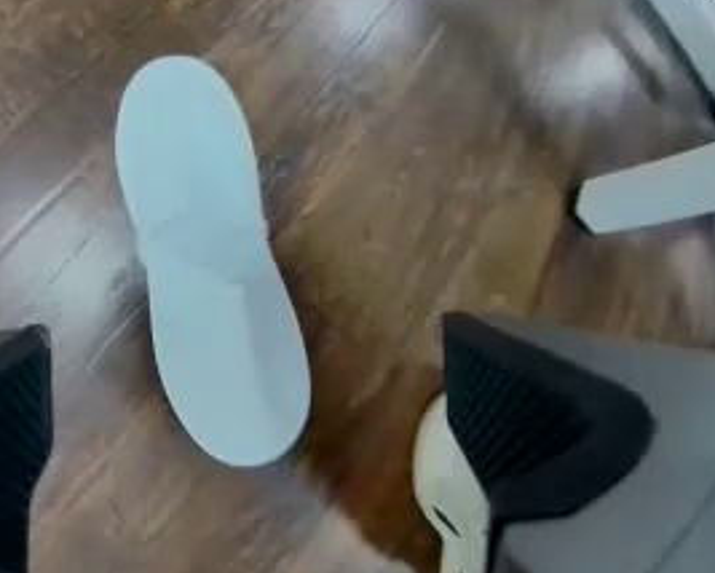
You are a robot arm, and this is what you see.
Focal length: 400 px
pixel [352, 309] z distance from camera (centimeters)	38.7
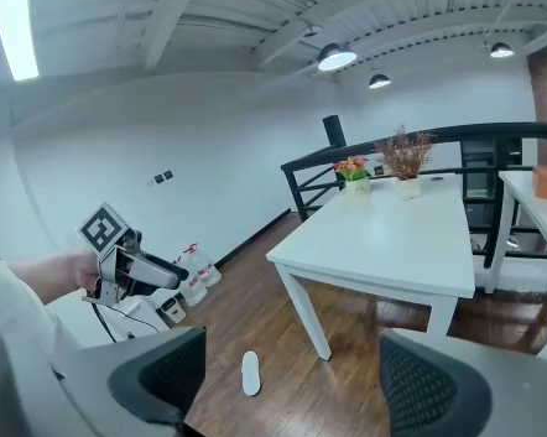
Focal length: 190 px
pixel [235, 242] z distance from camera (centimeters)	289.9
